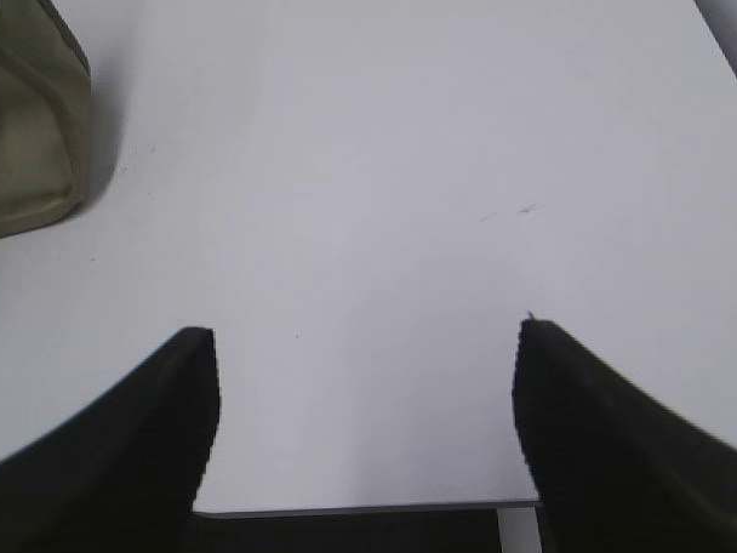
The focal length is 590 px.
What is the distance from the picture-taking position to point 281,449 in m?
0.32

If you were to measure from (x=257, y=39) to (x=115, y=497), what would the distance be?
467 millimetres

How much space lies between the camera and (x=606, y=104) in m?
0.42

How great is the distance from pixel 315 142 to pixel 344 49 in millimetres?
100

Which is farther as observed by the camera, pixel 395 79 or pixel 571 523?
pixel 395 79

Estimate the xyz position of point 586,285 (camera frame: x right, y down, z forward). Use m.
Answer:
(0.127, 0.005, 0.348)

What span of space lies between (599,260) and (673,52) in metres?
0.20

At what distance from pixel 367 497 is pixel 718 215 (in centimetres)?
26.7

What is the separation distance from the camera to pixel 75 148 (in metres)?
0.38

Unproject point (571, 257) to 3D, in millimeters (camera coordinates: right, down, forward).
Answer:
(122, -11, 358)

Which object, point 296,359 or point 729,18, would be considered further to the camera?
point 729,18

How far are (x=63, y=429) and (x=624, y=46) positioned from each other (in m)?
0.47

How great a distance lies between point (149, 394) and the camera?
0.09 metres

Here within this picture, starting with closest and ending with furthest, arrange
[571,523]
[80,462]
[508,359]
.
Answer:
1. [80,462]
2. [571,523]
3. [508,359]

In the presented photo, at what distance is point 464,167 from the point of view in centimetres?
39.9

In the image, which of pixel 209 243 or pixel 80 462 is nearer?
pixel 80 462

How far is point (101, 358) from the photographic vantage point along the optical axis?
0.35m

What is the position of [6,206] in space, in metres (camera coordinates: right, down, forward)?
(-0.235, -0.045, 0.390)

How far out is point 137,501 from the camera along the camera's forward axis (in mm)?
85

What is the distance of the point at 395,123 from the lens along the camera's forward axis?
42.5 centimetres

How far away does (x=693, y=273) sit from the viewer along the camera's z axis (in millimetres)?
346

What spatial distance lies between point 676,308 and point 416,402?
0.512 ft

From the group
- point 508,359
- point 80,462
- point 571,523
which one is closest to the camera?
point 80,462
